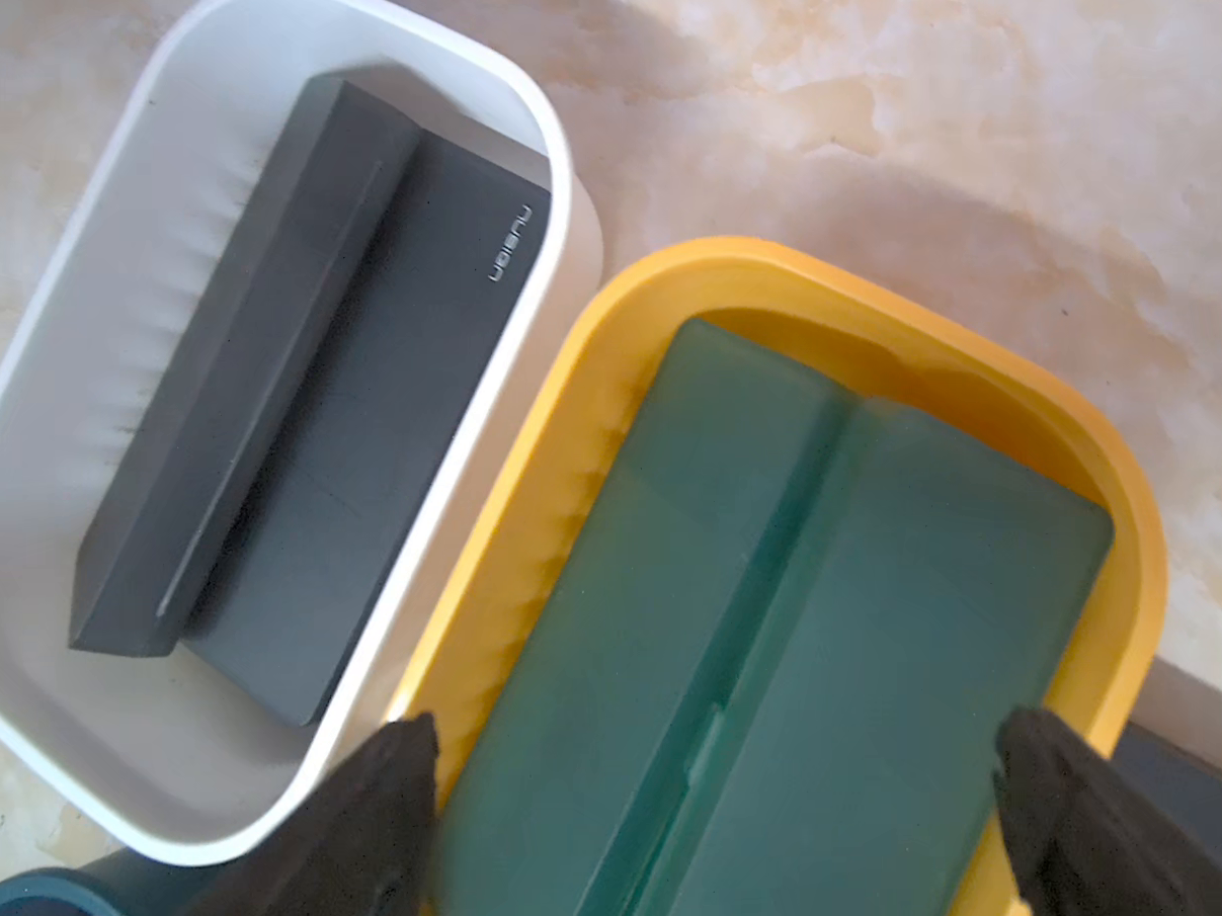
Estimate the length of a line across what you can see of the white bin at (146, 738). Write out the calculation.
Actual span ≈ 24.5 cm
Edge pixels: (63, 793), (444, 29)
Apparent span = √((444 - 63)² + (793 - 29)²) = 854 px
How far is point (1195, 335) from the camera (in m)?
0.226
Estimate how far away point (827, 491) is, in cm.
17.9
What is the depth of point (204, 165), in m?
0.252
